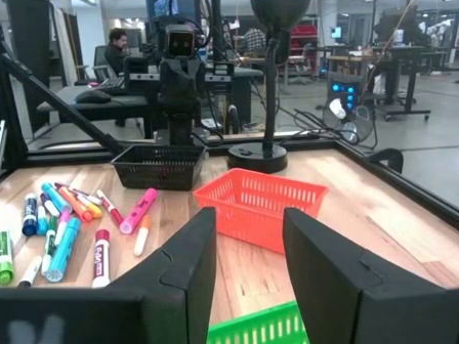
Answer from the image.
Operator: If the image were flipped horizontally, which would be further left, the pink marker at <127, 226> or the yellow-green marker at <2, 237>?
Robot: The pink marker
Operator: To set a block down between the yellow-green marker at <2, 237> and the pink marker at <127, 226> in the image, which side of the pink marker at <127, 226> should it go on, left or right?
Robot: Left
